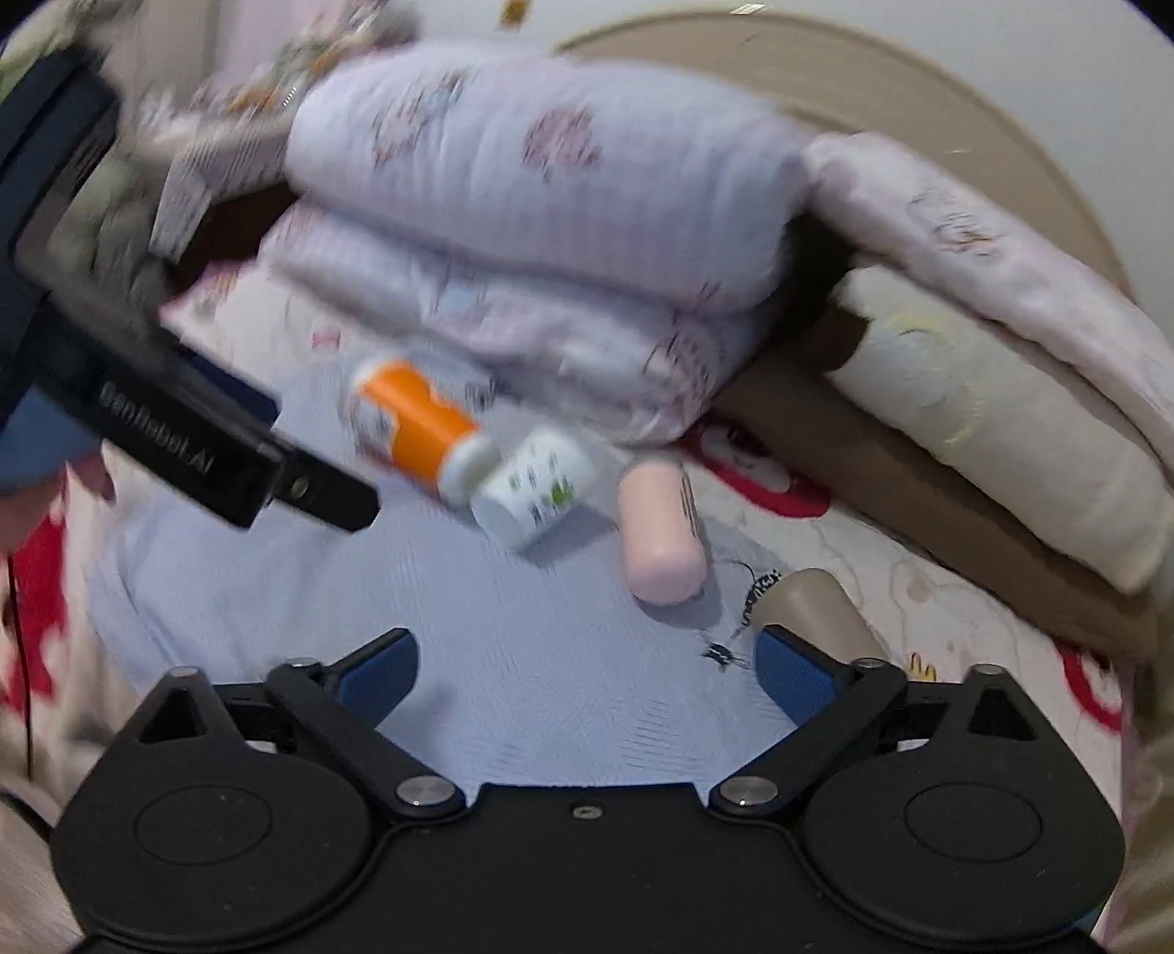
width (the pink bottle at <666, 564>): 6 cm.
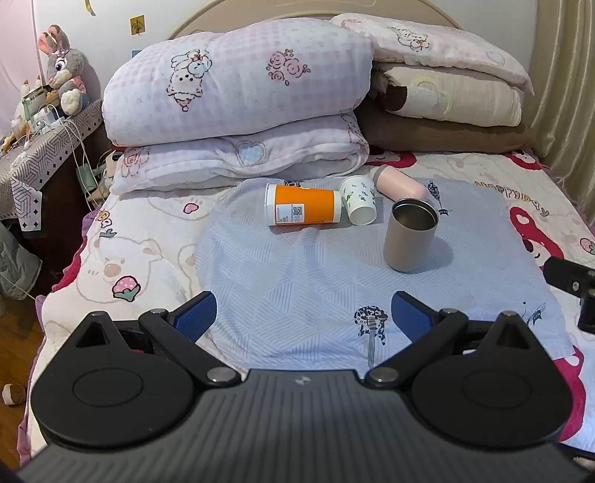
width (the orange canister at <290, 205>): 7 cm.
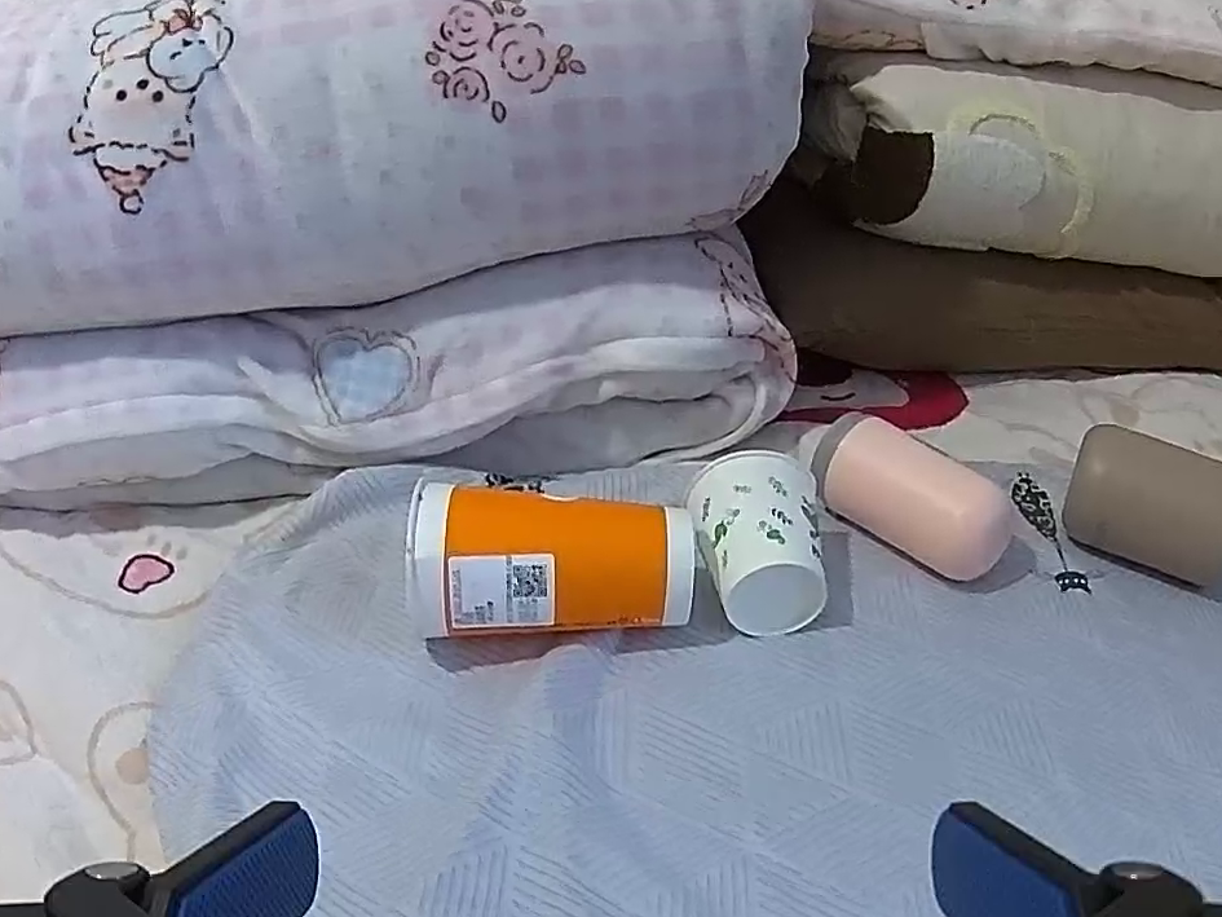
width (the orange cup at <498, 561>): 6 cm.
